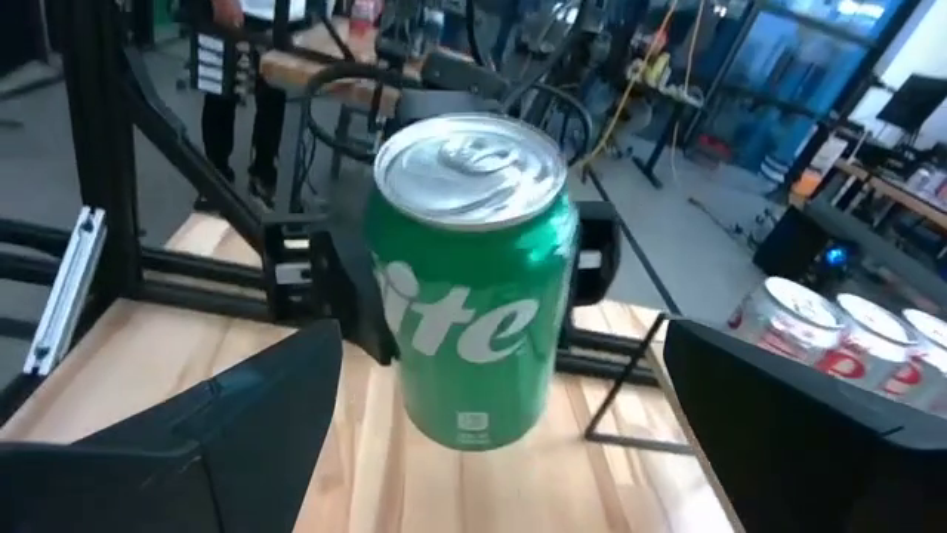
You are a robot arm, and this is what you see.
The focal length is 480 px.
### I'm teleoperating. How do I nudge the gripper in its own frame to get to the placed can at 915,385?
12.8 inches right, 6.3 inches down and 8.2 inches forward

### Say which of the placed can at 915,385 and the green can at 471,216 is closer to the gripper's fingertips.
the green can

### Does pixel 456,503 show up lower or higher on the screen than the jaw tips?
lower

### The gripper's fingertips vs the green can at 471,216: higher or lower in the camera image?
lower

